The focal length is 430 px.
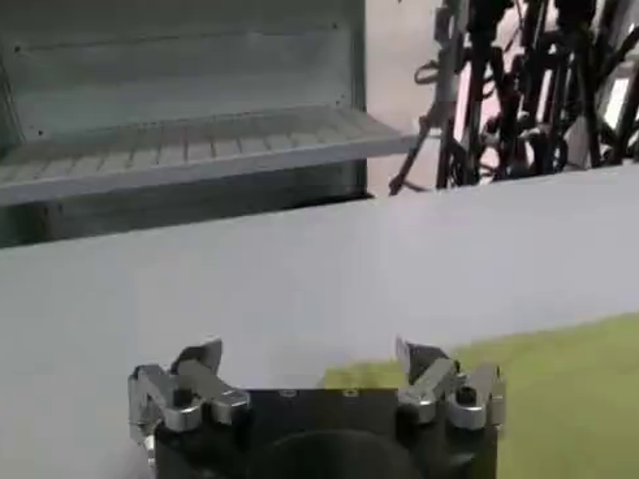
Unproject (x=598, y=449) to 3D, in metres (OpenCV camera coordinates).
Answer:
(0.125, 0.095, 0.201)

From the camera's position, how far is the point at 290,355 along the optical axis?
0.256 m

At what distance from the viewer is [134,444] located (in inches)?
7.88

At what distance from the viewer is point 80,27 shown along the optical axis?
986 mm

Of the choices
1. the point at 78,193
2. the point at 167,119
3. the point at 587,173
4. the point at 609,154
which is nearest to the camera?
the point at 587,173

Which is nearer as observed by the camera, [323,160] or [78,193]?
[78,193]

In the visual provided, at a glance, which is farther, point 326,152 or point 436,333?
point 326,152

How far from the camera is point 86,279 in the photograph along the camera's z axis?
0.336m

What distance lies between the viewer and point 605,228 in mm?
400

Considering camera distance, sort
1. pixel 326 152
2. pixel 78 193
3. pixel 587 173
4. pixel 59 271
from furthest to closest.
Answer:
1. pixel 326 152
2. pixel 78 193
3. pixel 587 173
4. pixel 59 271

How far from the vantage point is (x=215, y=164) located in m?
0.850

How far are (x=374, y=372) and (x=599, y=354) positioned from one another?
0.426 feet

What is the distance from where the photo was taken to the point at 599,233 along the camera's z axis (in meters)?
0.392

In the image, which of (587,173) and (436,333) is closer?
(436,333)

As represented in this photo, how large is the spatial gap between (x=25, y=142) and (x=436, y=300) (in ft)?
3.684

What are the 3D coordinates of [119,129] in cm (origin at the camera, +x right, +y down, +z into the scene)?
(-52.5, -28.8, 108.5)

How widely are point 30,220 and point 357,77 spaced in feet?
3.199

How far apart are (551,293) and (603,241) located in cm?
10.8

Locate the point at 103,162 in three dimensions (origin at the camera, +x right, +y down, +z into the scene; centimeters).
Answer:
(-45.2, -16.2, 86.2)

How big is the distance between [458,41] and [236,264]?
1.012 metres

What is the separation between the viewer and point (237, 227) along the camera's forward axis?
0.420 meters

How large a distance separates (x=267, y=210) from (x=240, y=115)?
280 mm

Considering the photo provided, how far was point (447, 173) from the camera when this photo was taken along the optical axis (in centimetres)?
124.3
